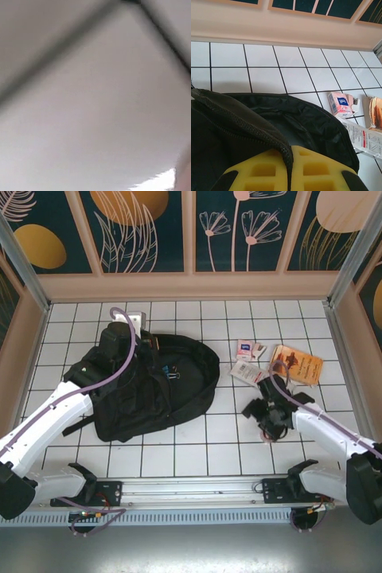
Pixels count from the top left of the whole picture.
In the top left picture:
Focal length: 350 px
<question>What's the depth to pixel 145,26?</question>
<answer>9.8 cm</answer>
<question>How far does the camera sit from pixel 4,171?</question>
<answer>12.5 cm</answer>
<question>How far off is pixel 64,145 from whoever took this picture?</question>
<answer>11.5 cm</answer>
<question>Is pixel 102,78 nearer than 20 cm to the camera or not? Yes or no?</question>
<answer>yes</answer>
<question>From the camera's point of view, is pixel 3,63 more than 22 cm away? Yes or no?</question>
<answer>no</answer>
